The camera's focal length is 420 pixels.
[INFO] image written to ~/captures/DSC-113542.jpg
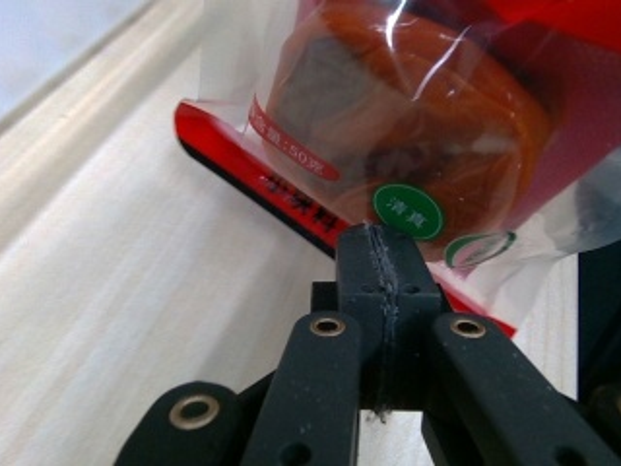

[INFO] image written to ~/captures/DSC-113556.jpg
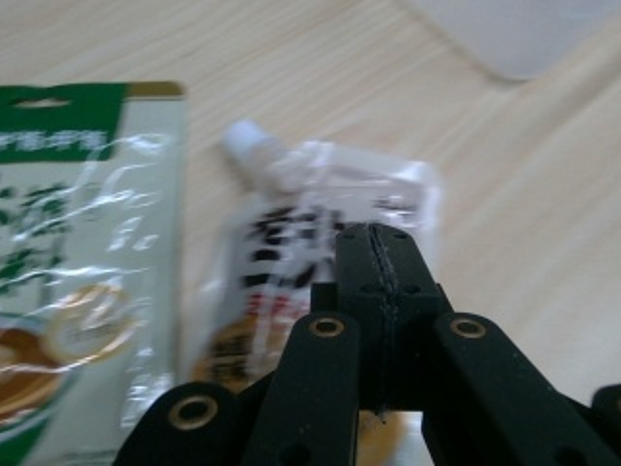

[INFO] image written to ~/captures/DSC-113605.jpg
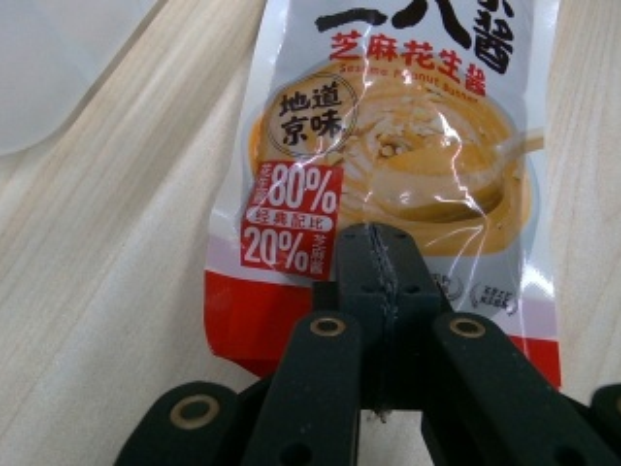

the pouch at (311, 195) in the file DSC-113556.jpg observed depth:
17.8 centimeters
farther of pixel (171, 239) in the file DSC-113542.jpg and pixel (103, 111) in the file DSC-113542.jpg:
pixel (103, 111) in the file DSC-113542.jpg
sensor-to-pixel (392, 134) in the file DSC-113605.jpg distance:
10.4 centimeters
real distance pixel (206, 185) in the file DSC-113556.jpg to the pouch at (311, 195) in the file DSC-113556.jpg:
5.0 centimeters
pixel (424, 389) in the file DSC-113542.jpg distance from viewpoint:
7.2 centimeters
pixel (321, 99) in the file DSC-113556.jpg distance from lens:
21.1 centimeters
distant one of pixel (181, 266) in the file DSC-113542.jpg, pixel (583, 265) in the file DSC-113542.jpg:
pixel (583, 265) in the file DSC-113542.jpg
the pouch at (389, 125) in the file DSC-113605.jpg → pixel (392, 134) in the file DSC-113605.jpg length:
0.3 centimeters
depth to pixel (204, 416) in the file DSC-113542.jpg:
5.6 centimeters
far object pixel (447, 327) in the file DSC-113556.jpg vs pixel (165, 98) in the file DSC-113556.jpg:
pixel (165, 98) in the file DSC-113556.jpg
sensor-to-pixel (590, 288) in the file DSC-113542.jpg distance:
23.5 centimeters
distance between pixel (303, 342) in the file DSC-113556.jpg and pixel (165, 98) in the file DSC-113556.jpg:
17.9 centimeters
